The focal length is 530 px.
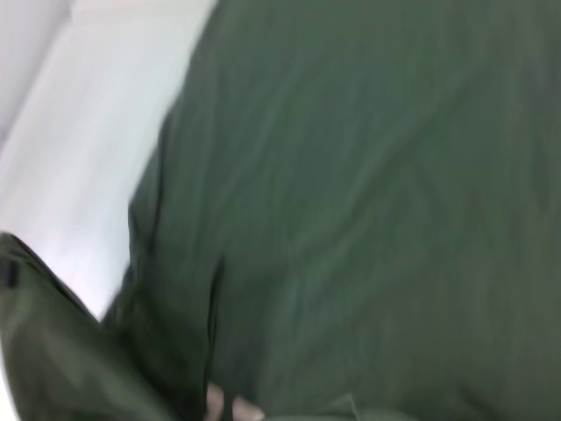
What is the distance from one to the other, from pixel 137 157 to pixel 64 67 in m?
0.328

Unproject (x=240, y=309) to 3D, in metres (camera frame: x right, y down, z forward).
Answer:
(-0.036, 0.077, 0.426)

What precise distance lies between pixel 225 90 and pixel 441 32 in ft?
0.736

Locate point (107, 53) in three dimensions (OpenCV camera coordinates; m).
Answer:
(-0.255, -0.228, 0.768)

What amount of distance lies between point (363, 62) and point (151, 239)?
0.862ft

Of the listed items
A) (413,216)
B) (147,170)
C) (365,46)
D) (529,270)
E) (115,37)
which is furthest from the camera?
(115,37)

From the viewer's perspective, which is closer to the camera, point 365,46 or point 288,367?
point 288,367

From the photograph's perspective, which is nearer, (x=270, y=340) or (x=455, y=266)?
(x=455, y=266)

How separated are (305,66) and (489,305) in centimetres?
27.7

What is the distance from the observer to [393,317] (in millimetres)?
350

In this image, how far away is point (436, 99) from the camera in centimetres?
39.3

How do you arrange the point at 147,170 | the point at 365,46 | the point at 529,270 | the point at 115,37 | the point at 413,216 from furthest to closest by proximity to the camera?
the point at 115,37, the point at 147,170, the point at 365,46, the point at 413,216, the point at 529,270

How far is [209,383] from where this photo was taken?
1.368 feet

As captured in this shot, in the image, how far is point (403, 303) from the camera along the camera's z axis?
34.9 cm

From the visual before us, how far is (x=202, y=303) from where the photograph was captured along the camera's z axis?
449 millimetres

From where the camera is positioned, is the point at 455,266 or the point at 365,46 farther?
the point at 365,46

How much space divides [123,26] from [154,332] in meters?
0.495

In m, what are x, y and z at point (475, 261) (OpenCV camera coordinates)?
(0.118, 0.030, 0.331)

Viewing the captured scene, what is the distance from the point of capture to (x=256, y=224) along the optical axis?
45.2cm

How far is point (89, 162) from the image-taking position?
2.245 ft

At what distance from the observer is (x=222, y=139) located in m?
0.521

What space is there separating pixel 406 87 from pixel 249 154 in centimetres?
15.4

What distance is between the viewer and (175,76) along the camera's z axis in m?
0.634
